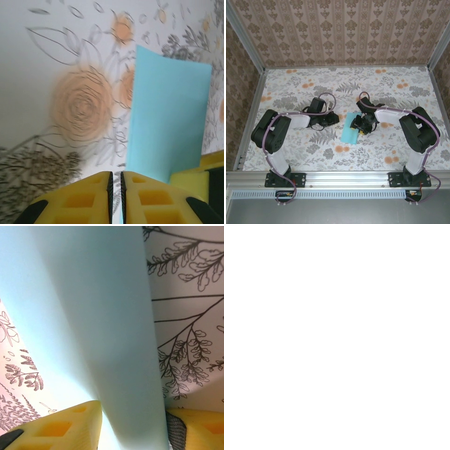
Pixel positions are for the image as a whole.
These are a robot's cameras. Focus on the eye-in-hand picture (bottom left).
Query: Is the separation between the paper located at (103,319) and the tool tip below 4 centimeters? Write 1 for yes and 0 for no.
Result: 0
